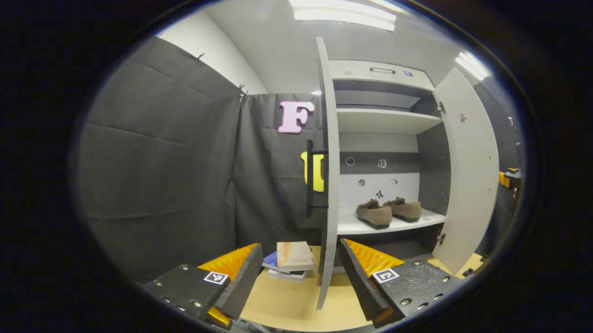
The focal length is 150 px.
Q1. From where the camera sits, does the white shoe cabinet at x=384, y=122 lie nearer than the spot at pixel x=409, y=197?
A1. yes

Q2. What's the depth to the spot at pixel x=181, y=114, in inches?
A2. 24.9

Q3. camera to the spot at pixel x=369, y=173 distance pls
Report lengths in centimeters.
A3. 73.1

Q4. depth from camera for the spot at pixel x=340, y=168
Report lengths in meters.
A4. 0.770

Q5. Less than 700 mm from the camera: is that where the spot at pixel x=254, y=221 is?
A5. no

